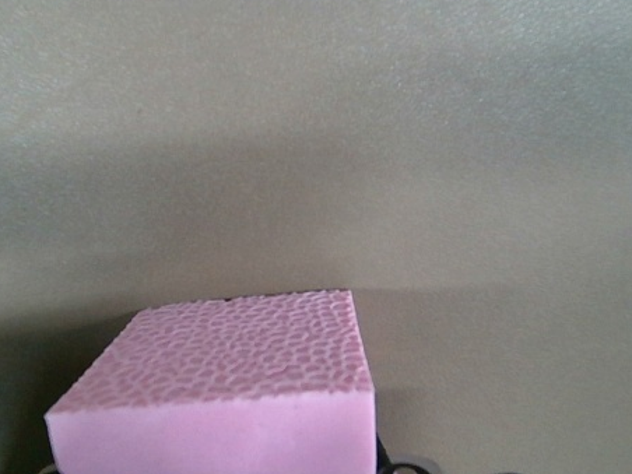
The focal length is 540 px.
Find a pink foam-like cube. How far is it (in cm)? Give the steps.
Position in the image: (234, 396)
Edges: (56, 403), (374, 403)
Apparent span = 374 − 56 = 318 px
Actual span ≈ 5.7 cm
Distance = focal length × actual span ÷ apparent span = 540 × 5.7 ÷ 318 = 9.7 cm
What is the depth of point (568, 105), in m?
0.143
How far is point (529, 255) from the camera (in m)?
0.152
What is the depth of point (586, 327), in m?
0.157
